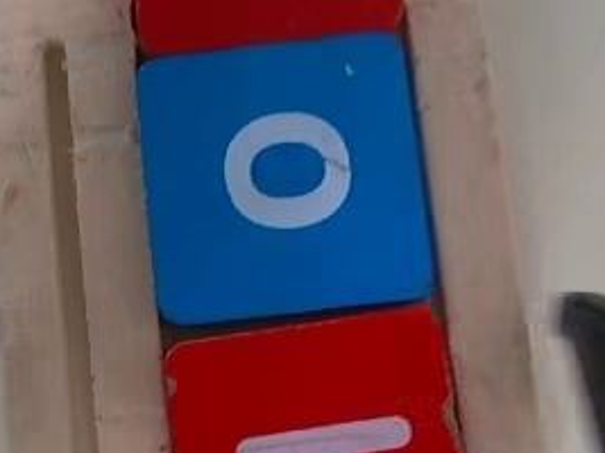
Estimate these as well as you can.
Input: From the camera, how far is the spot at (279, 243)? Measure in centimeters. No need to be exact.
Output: I'd estimate 10 cm.
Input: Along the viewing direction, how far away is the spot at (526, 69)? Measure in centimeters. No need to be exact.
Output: Close to 12 cm.
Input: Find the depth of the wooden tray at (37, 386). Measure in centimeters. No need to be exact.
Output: I'd estimate 10 cm.
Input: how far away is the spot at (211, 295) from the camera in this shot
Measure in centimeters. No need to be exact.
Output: 10 cm from the camera.
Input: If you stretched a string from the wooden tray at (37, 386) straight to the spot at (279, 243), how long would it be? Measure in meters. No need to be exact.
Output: ~0.03 m
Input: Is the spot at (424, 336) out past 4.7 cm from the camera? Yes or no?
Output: yes
